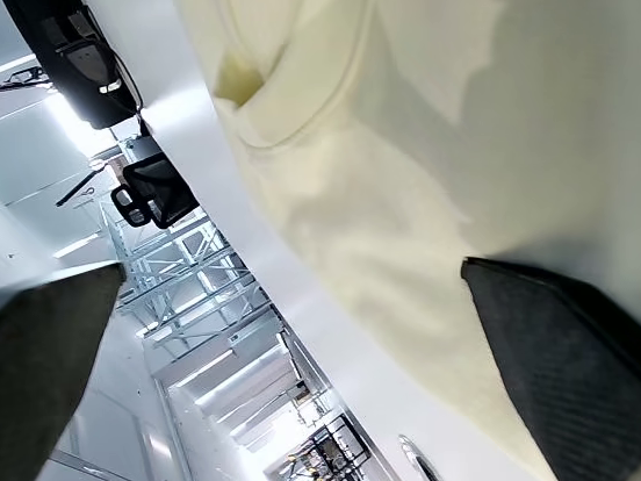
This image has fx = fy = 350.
Q1. Give me the range from the camera to point (x=405, y=309).
A1. 13.4cm

Q2. For point (x=268, y=158) and point (x=437, y=359), how much farther from the camera is the first?
A2. 2.1cm

Q3. Less than 4cm between the lens and point (x=475, y=87)? Write 1 for yes and 0 for no.
A3. 0

Q4. distance point (x=437, y=359) and point (x=105, y=54)
A4. 84.0cm

Q5. Estimate the distance from the camera to point (x=635, y=76).
A5. 4.5cm

Q6. Taking 12cm as the threshold, is point (x=510, y=219) beyond it from the camera? Write 1 for yes and 0 for no.
A6. 0

